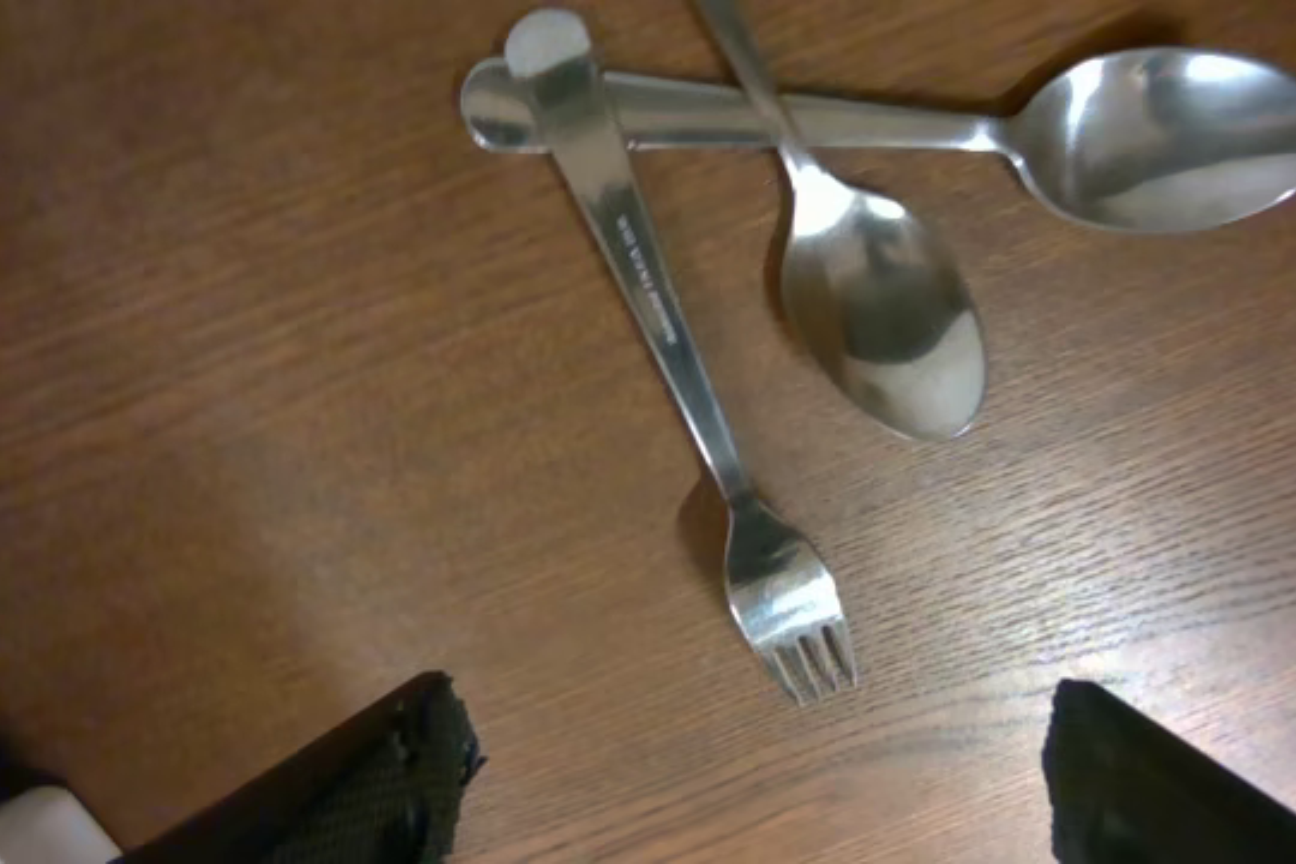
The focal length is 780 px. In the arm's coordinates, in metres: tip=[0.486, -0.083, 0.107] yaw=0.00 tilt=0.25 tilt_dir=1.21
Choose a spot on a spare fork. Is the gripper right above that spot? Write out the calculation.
Spare fork: pixel (711, 457)
Where the gripper would land: (716, 482)
Gap right in the image ≈ -0.001 m
Gap up in the image ≈ 0.007 m
Image right, in the arm's axes = (cos(yaw), sin(yaw)) = (cos(0.00), sin(0.00)) = (1.000, 0.000)
Image up, in the arm's axes = (-sin(yaw), cos(yaw)) = (0.000, 1.000)
Move = gap right * image right + gap up * image up = -0.001 * (1.000, 0.000) + 0.007 * (0.000, 1.000) = (-0.001, 0.007) m
New position = tip + move = (0.486, -0.083) + (-0.001, 0.007) = (0.485, -0.076) m
Length of the move = sqrt((-0.001)^2 + 0.007^2) = 0.007 m
Lined up (within 0.02 m)? 0.007 < 0.02, so yes
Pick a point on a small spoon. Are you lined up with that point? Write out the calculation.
Small spoon: pixel (884, 301)
Where the gripper would land: (716, 482)
Gap right in the image ≈ 0.038 m
Gap up in the image ≈ 0.047 m
Image right, in the arm's axes = (cos(yaw), sin(yaw)) = (cos(0.00), sin(0.00)) = (1.000, 0.000)
Image up, in the arm's axes = (-sin(yaw), cos(yaw)) = (0.000, 1.000)
Move = gap right * image right + gap up * image up = 0.038 * (1.000, 0.000) + 0.047 * (0.000, 1.000) = (0.038, 0.047) m
New position = tip + move = (0.486, -0.083) + (0.038, 0.047) = (0.524, -0.036) m
Length of the move = sqrt(0.038^2 + 0.047^2) = 0.060 m
Lined up (within 0.02 m)? 0.060 >= 0.02, so no
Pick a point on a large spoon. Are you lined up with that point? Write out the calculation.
Large spoon: pixel (1143, 138)
Where the gripper would land: (716, 482)
Gap right in the image ≈ 0.101 m
Gap up in the image ≈ 0.085 m
Image right, in the arm's axes = (cos(yaw), sin(yaw)) = (cos(0.00), sin(0.00)) = (1.000, 0.000)
Image up, in the arm's axes = (-sin(yaw), cos(yaw)) = (0.000, 1.000)
Move = gap right * image right + gap up * image up = 0.101 * (1.000, 0.000) + 0.085 * (0.000, 1.000) = (0.101, 0.085) m
New position = tip + move = (0.486, -0.083) + (0.101, 0.085) = (0.587, 0.002) m
Length of the move = sqrt(0.101^2 + 0.085^2) = 0.132 m
Lined up (within 0.02 m)? 0.132 >= 0.02, so no
